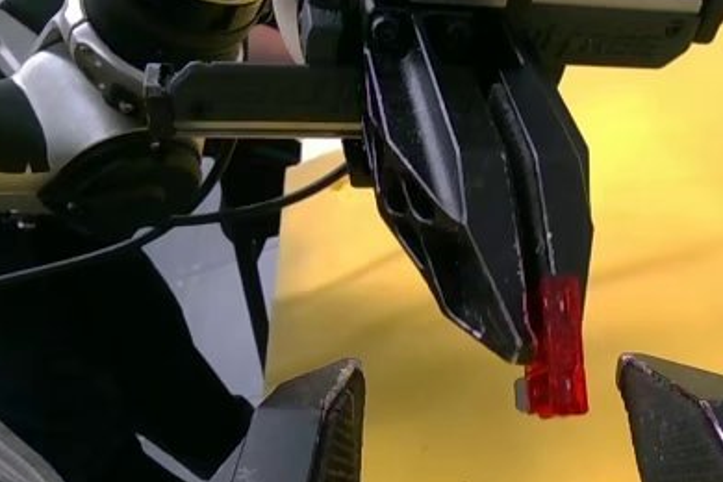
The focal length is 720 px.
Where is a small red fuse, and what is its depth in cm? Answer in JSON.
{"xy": [555, 349], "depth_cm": 10.3}
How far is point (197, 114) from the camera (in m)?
0.153
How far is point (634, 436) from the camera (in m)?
0.097
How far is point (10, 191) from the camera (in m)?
0.271
